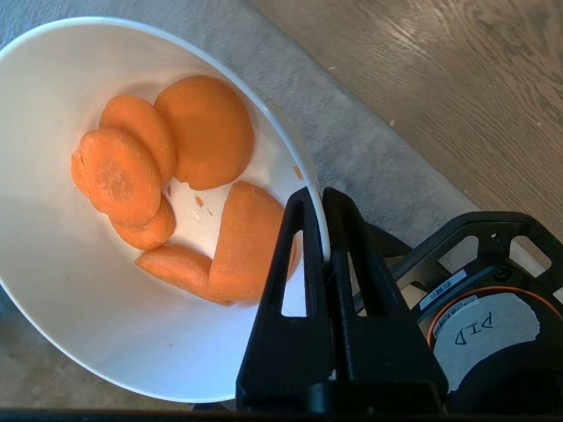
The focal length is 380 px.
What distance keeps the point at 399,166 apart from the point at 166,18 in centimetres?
53.5

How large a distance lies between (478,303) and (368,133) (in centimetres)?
56.1

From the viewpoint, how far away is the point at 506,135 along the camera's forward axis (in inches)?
28.98

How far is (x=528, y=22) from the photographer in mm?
639

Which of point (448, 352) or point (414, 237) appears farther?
point (414, 237)

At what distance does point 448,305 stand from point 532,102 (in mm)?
628

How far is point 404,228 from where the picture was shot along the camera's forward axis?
81.7 cm

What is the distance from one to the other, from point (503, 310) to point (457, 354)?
0.039 m

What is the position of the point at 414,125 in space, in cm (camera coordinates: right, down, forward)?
(26.4, -17.1, 74.2)

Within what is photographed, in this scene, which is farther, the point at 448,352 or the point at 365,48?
the point at 365,48

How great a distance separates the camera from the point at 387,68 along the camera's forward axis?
702mm

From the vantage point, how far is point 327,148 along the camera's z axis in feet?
2.540

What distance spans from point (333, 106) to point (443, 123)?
219mm

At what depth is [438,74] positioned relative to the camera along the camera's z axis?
2.286ft

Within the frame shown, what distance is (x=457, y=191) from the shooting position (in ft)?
2.582

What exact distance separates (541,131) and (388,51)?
342 mm

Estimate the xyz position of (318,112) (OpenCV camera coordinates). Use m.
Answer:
(0.073, -0.195, 0.749)

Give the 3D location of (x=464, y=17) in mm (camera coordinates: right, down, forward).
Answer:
(321, -340, 648)

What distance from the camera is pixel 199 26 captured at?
2.292 feet

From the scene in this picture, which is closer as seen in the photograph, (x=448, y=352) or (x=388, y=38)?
(x=448, y=352)

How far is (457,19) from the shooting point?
0.650m
